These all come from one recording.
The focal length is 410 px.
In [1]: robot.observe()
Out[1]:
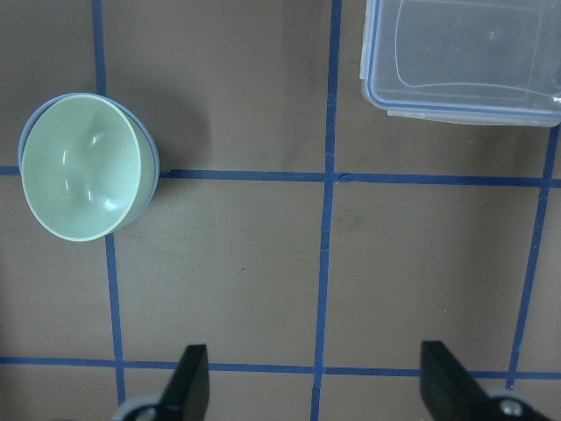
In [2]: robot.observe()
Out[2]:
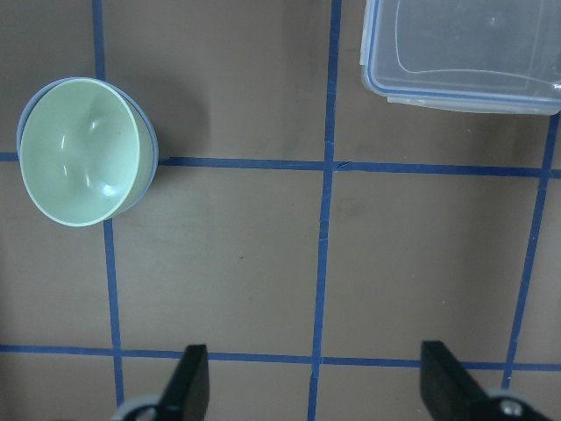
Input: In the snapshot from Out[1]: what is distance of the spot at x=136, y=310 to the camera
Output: Maybe 48.0 centimeters.
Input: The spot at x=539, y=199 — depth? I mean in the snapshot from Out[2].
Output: That's 44.5 centimeters.
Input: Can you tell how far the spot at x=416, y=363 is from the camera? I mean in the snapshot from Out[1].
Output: The camera is 48.9 centimeters from the spot at x=416, y=363.
